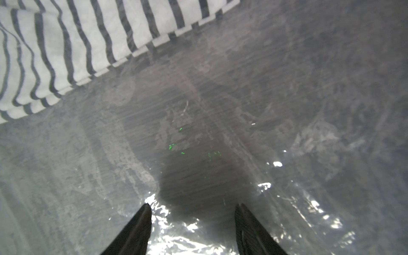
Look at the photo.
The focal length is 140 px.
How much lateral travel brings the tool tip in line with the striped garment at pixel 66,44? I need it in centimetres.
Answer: 11.1 left
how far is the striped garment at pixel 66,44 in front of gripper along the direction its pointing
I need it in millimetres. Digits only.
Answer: 73
